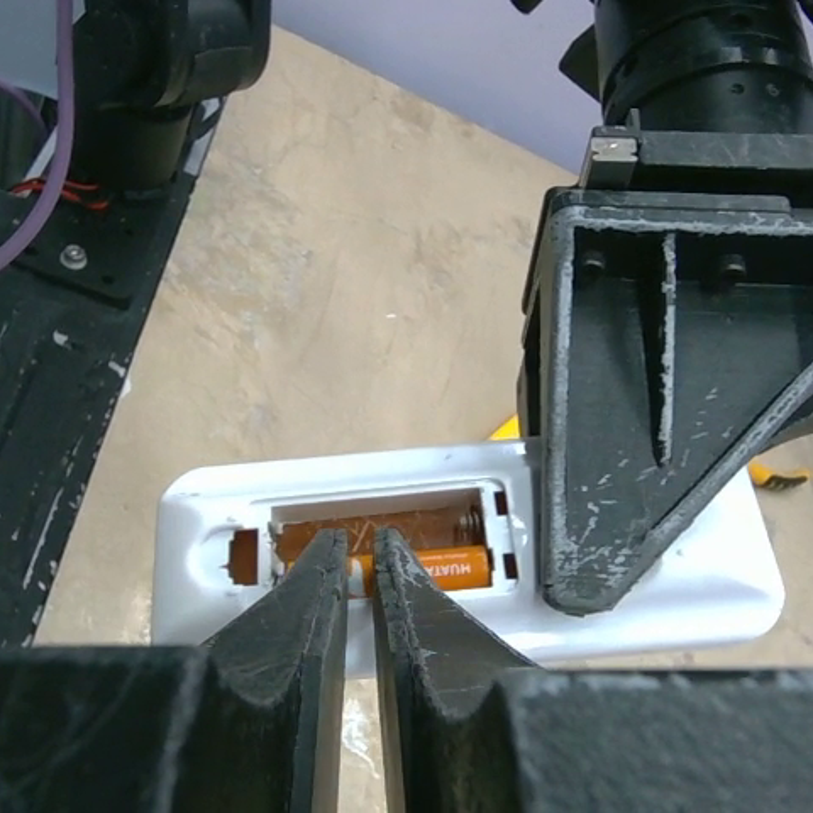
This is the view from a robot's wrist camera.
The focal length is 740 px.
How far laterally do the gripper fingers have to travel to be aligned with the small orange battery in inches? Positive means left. -0.8
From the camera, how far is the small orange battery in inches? 5.9
